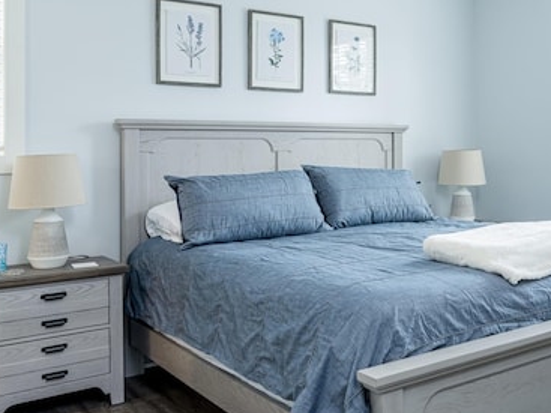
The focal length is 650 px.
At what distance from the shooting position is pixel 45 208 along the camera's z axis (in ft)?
9.77

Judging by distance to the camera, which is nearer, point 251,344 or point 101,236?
point 251,344

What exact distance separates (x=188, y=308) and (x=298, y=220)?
83cm

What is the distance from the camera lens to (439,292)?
2.02 m

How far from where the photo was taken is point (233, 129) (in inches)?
150

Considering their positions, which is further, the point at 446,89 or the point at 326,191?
the point at 446,89

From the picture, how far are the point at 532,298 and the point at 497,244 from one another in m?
0.24

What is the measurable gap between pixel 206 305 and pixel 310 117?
1.93 metres

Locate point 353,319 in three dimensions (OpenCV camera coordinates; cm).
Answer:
(23, 33, 190)

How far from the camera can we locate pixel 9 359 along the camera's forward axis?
9.31ft

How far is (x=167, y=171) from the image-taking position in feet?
11.8

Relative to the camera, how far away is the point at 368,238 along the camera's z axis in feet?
10.2

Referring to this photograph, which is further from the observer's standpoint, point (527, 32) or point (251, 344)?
point (527, 32)

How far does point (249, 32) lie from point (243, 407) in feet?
7.63

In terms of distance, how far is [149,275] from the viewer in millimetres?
3195

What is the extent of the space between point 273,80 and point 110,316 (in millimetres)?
1792

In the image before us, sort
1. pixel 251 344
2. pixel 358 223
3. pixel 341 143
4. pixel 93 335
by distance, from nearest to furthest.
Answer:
pixel 251 344, pixel 93 335, pixel 358 223, pixel 341 143

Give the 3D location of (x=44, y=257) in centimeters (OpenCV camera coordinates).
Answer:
(-107, 23, 303)

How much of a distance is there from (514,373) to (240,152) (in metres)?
2.19

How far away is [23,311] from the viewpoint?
2.86 metres

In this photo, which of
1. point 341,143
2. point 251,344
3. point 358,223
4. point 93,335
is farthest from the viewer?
point 341,143

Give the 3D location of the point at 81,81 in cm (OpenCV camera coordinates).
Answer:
(-101, -65, 338)

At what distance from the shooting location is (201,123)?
3647mm
